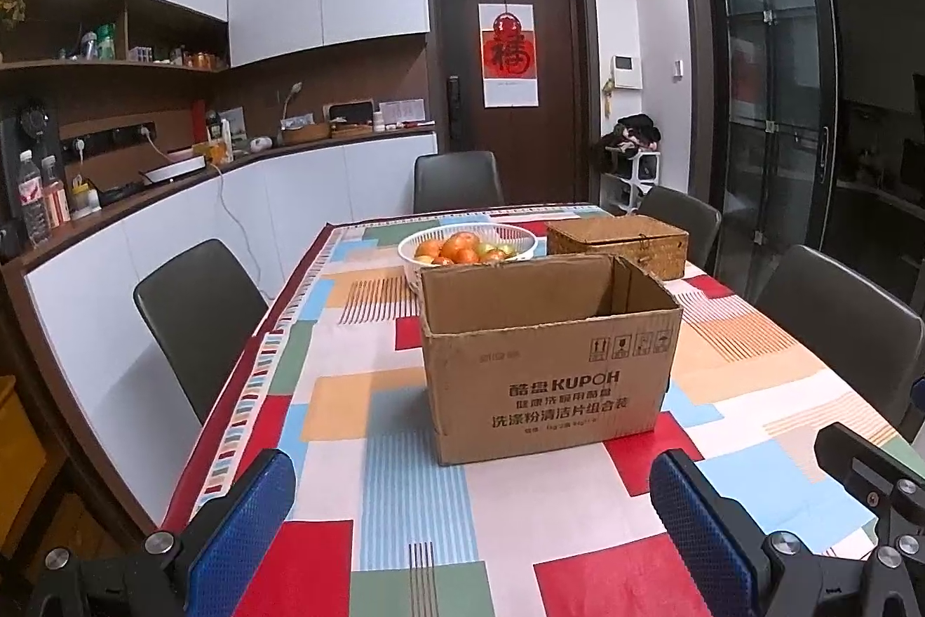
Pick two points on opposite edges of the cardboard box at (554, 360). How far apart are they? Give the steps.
Physical size: about 20.6 cm
Edge pixels: (544, 258), (564, 447)
Size in the image = sqrt((564 - 544)^2 + (447 - 258)^2) = 190 px
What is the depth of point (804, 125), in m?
1.158
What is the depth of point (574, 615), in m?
0.263
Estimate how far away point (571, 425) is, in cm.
40.3
